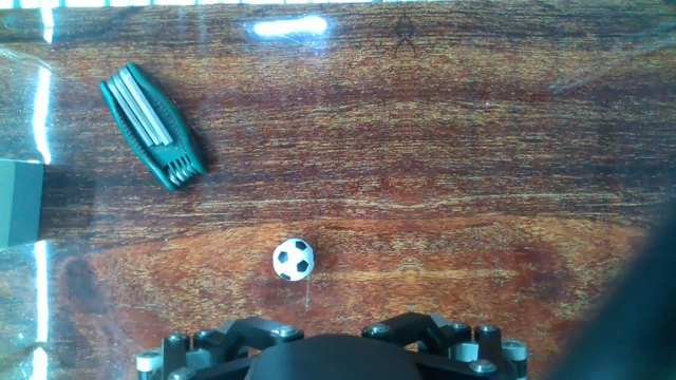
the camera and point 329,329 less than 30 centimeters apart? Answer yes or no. no
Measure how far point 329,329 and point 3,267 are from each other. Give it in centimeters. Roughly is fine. about 29 centimeters
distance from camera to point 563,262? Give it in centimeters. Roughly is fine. about 43 centimeters
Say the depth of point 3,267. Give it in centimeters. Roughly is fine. about 42 centimeters
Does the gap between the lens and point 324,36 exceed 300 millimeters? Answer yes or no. yes
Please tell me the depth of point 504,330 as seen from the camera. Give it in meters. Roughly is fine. about 0.43 meters
